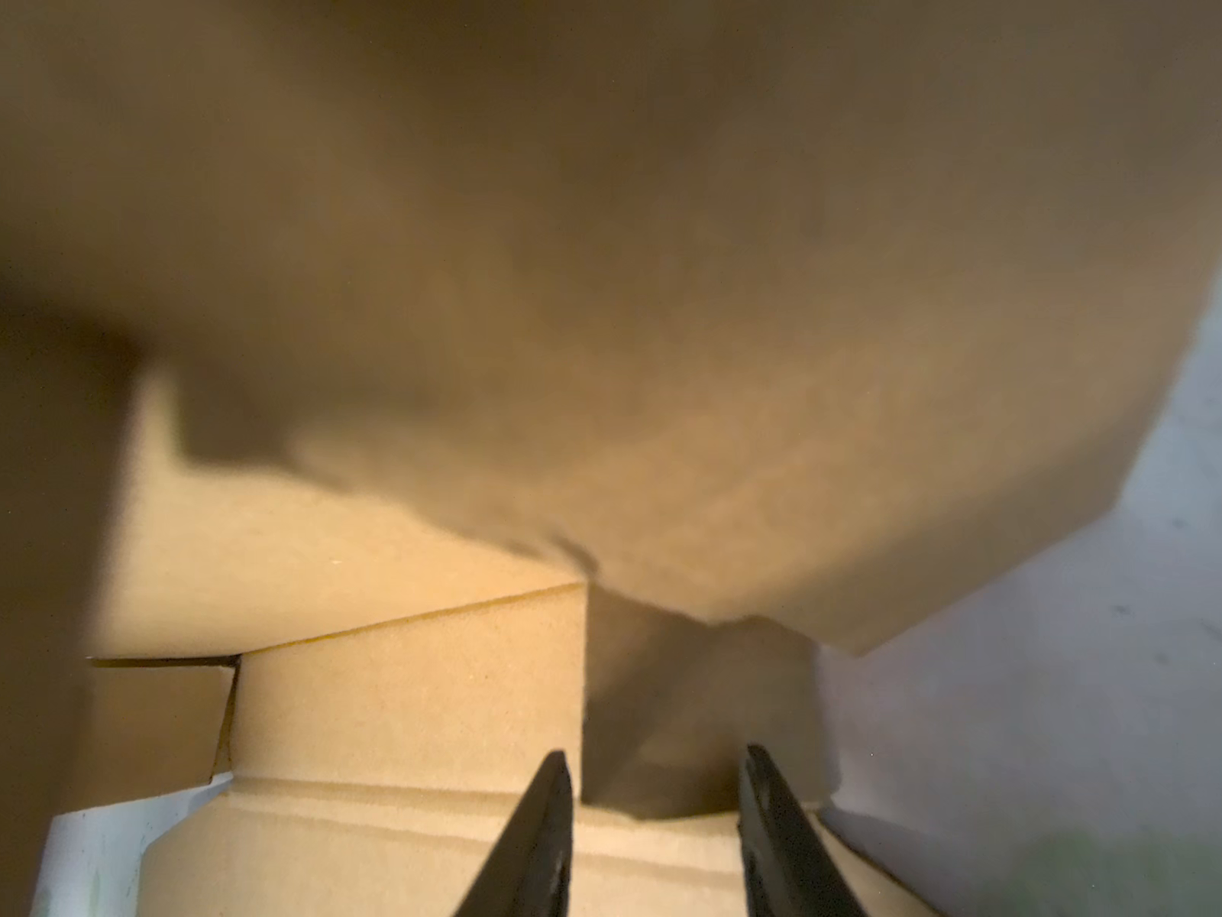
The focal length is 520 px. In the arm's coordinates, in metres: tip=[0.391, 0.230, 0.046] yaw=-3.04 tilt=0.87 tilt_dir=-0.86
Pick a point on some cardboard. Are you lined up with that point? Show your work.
Cardboard: at (158, 708)
Going straight down, the gripper lands at: (641, 776)
Gap right in the image ~ -0.238 m
Gap up in the image ~ -0.011 m (measured parallel to the ground, though from here the point appears above the landing spot)
Image right, in the arm's axes = (cos(yaw), sin(yaw)) = (cos(-3.04), sin(-3.04)) = (-0.995, -0.101)
Image up, in the arm's axes = (-sin(yaw), cos(yaw)) = (0.101, -0.995)
Move = gap right * image right + gap up * image up = -0.238 * (-0.995, -0.101) + (-0.011) * (0.101, -0.995) = (0.236, 0.035) m
New position = tip + move = (0.391, 0.230) + (0.236, 0.035) = (0.627, 0.265) m
Length of the move = sqrt(0.236**2 + 0.035**2) = 0.239 m
Lined up (within 0.02 m)? 0.239 >= 0.02, so no
